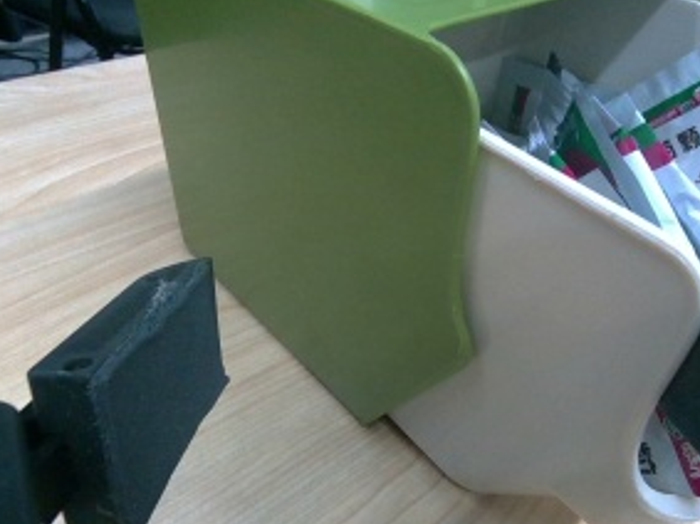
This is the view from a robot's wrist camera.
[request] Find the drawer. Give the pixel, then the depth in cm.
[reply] 565,337, 9 centimetres
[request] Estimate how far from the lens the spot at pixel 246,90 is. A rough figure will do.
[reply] 15 centimetres, roughly.
